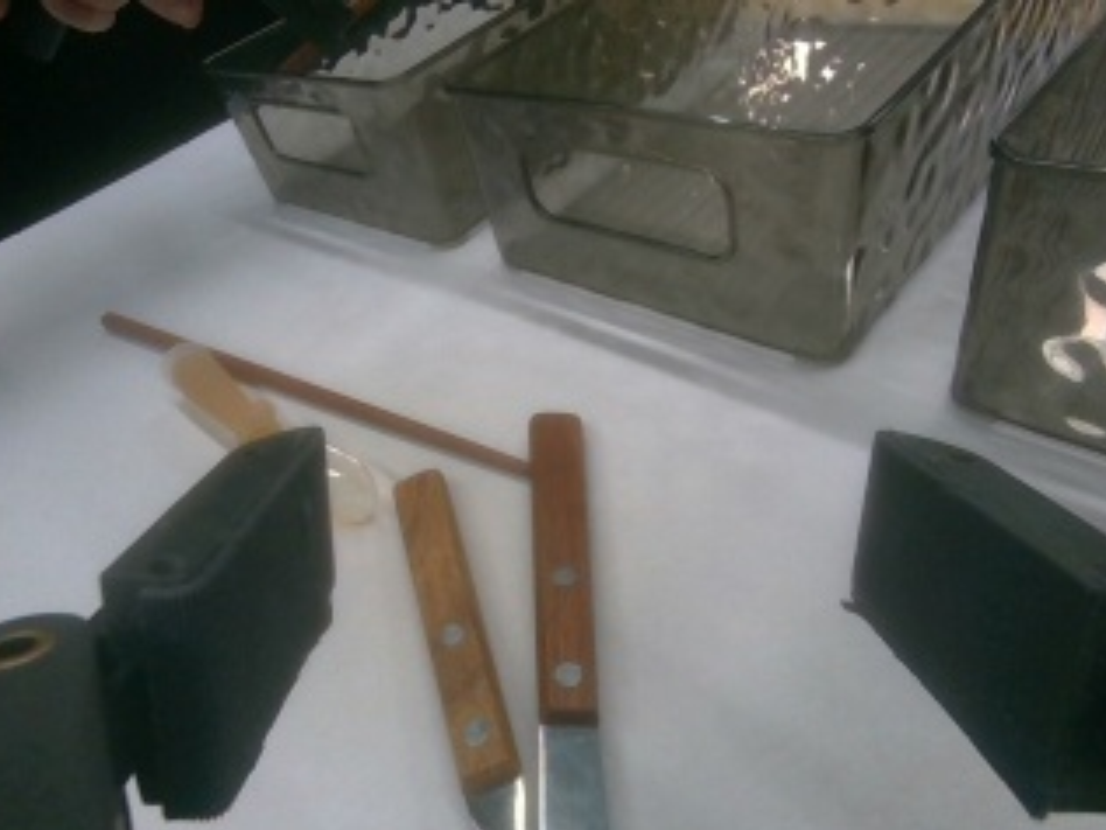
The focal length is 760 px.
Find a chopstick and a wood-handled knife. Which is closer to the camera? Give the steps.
Chopstick: at (120, 323), depth: about 36.1 cm
Wood-handled knife: at (572, 793), depth: about 16.1 cm
Comparison: 16.1 < 36.1
Closer: wood-handled knife
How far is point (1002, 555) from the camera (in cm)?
7.4
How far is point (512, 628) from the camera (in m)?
0.197
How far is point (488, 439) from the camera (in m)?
0.249
